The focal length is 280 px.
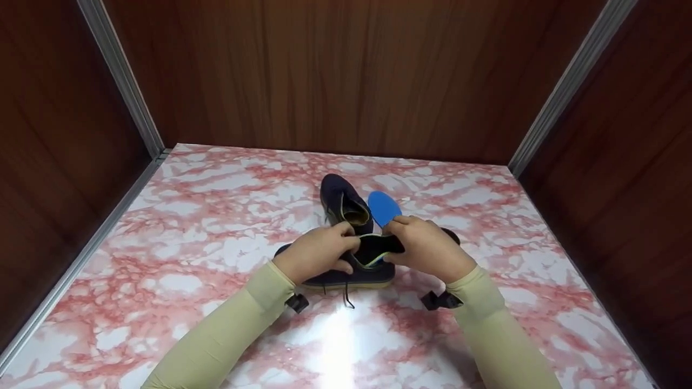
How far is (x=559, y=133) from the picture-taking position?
2.738 ft

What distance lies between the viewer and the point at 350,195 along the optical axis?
67.8cm

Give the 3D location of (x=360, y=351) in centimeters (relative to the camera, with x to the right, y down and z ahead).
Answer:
(3.7, 27.9, 51.5)

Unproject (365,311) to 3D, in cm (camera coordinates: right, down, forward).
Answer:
(5.0, 22.8, 56.8)

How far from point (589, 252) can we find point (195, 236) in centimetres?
97.4

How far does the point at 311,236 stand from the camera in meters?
0.508

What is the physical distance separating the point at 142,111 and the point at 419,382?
96.3cm

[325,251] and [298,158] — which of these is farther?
[298,158]

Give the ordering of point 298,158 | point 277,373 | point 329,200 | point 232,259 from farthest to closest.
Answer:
point 298,158 > point 329,200 > point 232,259 > point 277,373

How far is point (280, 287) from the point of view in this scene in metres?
0.451

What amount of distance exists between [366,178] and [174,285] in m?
0.559

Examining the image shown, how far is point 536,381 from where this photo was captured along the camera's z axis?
1.403 ft

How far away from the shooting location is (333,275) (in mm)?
585

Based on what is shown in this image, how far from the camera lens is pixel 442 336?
544 millimetres

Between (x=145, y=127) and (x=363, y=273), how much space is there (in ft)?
2.535

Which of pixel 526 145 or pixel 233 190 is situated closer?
pixel 233 190

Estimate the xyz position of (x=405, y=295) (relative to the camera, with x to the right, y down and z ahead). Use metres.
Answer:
(0.138, 0.208, 0.601)

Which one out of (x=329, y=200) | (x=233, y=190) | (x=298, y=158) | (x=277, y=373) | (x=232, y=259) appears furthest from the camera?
(x=298, y=158)

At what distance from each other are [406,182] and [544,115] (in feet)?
1.487

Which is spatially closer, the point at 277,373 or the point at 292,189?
the point at 277,373

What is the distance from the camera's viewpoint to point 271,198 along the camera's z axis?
2.537 ft

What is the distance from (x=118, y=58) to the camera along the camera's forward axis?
728 millimetres

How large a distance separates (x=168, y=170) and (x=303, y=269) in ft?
1.935
